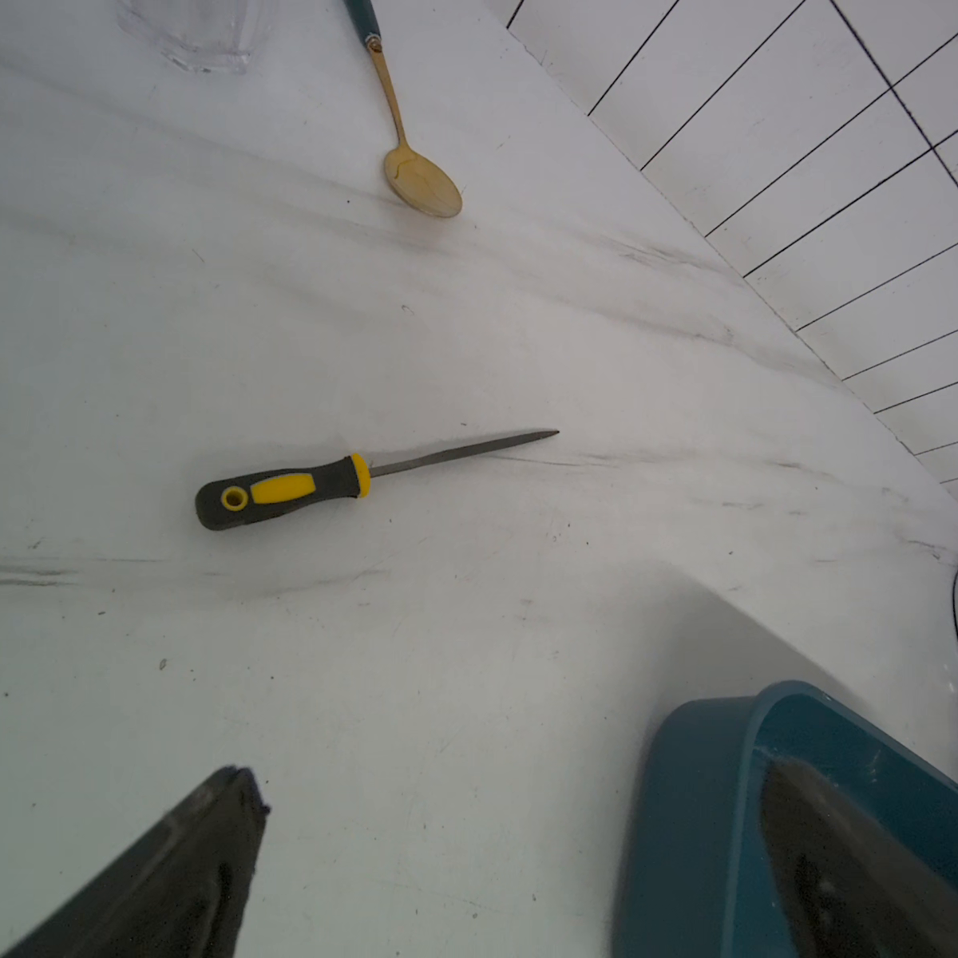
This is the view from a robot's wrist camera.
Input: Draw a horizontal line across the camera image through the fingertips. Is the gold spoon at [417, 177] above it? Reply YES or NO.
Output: YES.
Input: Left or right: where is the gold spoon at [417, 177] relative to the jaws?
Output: Left.
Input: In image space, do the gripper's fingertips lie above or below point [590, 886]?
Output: Above.
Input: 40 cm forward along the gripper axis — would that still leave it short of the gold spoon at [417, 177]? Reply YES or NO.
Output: NO.
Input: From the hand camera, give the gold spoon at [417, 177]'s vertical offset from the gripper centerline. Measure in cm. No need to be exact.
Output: 9 cm up.
